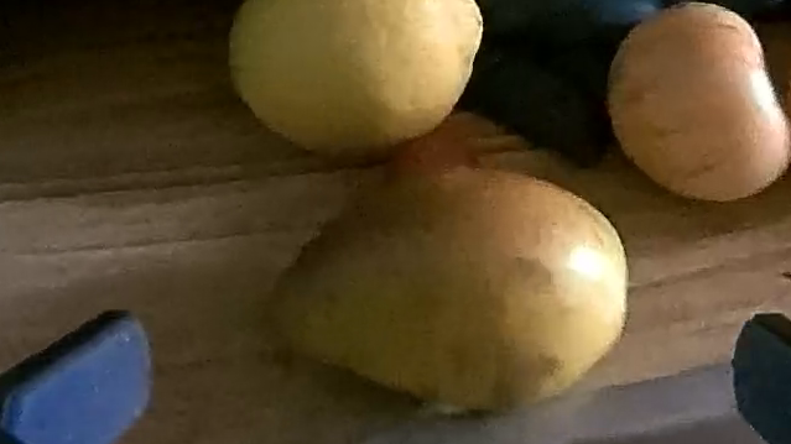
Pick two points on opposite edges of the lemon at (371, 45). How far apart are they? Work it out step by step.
Actual span ~ 6.0 cm
Opposite edges: (229, 45), (478, 45)
Span in pixels = 478 - 229 = 249 px
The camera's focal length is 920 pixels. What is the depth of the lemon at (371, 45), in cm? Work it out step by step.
Distance = focal length * actual span / span in pixels = 920 * 6.0 / 249 = 22.2 cm
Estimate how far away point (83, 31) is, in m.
0.261
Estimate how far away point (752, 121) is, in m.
0.212
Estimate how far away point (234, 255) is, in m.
0.224
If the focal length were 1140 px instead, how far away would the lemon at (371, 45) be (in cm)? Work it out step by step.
Distance = focal length * actual span / span in pixels = 1140 * 6.0 / 249 = 27.5 cm
